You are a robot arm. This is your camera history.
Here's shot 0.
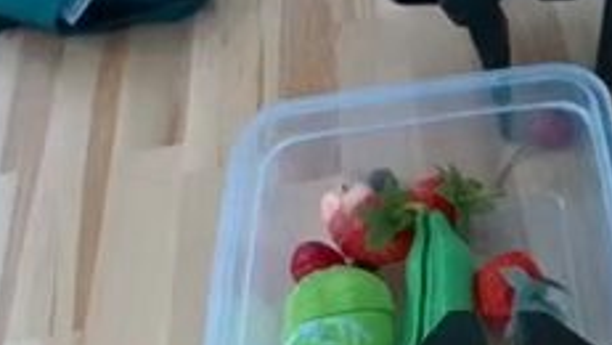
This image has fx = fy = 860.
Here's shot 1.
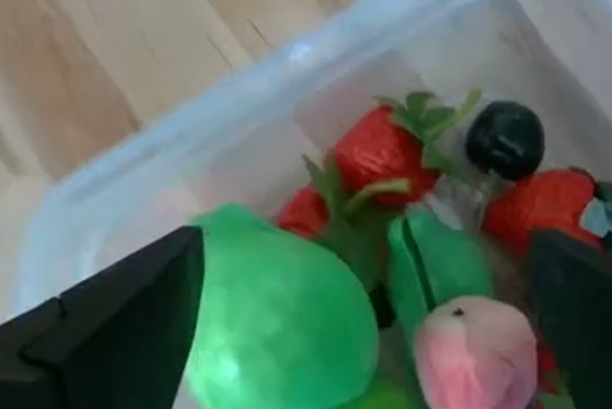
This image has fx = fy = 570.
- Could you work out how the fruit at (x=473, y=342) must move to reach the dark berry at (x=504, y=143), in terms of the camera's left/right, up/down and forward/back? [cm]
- 1.8 centimeters to the right / 5.0 centimeters up / 3.2 centimeters forward
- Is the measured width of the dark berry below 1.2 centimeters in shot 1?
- no
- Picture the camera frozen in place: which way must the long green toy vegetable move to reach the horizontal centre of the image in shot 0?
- left
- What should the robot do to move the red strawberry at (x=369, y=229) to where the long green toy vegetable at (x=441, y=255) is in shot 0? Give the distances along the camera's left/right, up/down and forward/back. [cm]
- 3.4 centimeters to the right / 1.2 centimeters down / 1.8 centimeters back
